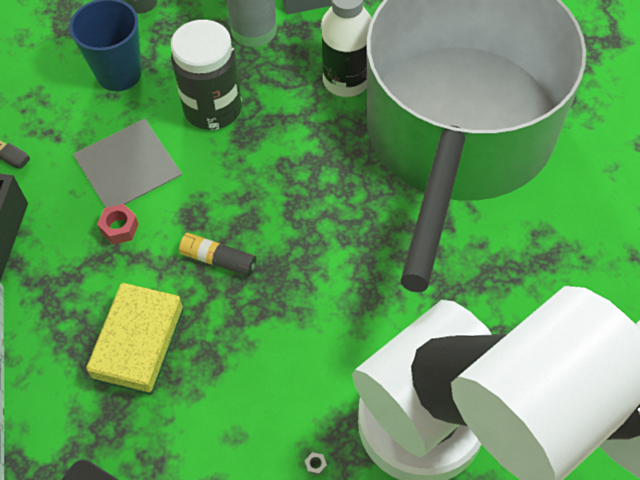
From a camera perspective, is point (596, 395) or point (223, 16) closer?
point (596, 395)

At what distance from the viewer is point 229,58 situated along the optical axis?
0.91 meters

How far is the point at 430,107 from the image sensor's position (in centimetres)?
97.9

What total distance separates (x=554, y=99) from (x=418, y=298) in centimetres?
26.1

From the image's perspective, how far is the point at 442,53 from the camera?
3.329 feet

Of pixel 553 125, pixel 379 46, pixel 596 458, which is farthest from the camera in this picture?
pixel 379 46

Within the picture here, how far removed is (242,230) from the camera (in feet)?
3.00

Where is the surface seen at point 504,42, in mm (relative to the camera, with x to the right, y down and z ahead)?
(192, -206, 993)

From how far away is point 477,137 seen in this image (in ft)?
2.73

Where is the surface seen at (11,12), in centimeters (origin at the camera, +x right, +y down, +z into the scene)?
(-34.3, -25.3, 105.9)

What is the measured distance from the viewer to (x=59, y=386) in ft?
2.75

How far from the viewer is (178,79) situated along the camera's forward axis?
917 mm

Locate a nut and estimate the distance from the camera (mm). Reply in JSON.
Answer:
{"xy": [311, 459], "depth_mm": 797}

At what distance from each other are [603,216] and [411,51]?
0.26 m

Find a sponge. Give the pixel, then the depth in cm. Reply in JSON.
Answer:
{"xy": [135, 339], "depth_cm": 83.1}

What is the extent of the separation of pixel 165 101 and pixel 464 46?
0.32 m

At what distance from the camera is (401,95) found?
98.8cm

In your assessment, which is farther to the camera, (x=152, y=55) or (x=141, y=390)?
(x=152, y=55)

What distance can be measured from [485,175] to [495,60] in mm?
180
